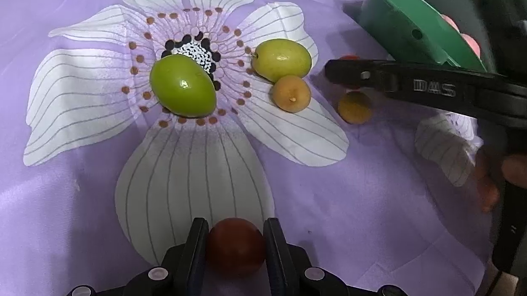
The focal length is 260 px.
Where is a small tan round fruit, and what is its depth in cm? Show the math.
Position in the image: (291, 93)
Endpoints: (277, 80), (305, 108)
Span in pixels = sqrt((305 - 277)^2 + (108 - 80)^2) = 40 px
Physical span ≈ 2.6 cm
Distance = focal length * physical span / span in pixels = 260 * 2.6 / 40 = 16.9 cm
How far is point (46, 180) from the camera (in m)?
0.092
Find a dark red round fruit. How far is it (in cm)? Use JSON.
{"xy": [235, 245], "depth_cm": 10.3}
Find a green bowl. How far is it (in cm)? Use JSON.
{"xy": [410, 29], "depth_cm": 17.5}
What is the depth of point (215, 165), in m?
0.148
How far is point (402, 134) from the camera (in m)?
0.191
